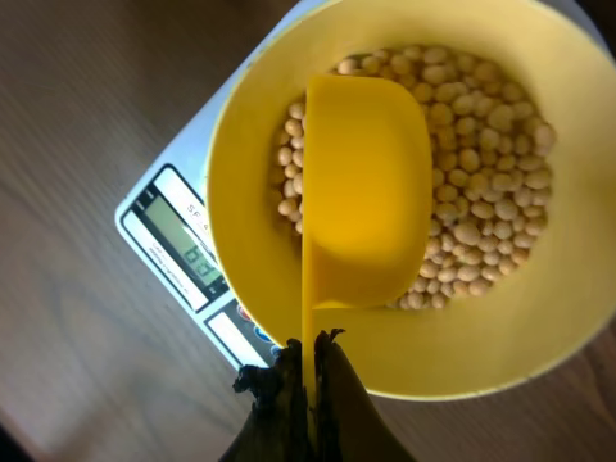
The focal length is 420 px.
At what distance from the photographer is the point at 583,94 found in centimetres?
10.4

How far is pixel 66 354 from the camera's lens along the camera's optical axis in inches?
11.58

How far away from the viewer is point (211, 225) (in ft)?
0.433

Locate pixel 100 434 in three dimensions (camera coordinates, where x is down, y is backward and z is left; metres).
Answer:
(0.155, -0.311, 0.158)

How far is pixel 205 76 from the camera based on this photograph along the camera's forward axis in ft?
0.672

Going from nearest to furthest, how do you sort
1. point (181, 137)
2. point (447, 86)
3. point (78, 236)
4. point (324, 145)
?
1. point (324, 145)
2. point (447, 86)
3. point (181, 137)
4. point (78, 236)

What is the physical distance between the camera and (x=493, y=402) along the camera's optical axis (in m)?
0.216

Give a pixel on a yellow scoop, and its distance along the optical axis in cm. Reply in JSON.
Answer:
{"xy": [365, 193], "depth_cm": 9.9}

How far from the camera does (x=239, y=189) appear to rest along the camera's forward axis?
0.138 metres

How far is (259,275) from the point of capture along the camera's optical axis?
145 millimetres

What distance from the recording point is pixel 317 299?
9.7 centimetres

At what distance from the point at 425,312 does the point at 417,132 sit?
0.259ft

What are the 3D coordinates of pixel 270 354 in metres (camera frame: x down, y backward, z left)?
(0.066, -0.223, 0.020)

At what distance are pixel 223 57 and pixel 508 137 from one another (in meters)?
0.135

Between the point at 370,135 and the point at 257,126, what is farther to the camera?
the point at 257,126

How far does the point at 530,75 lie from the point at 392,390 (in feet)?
0.337

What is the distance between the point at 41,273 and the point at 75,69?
0.139m

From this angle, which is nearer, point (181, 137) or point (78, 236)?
point (181, 137)
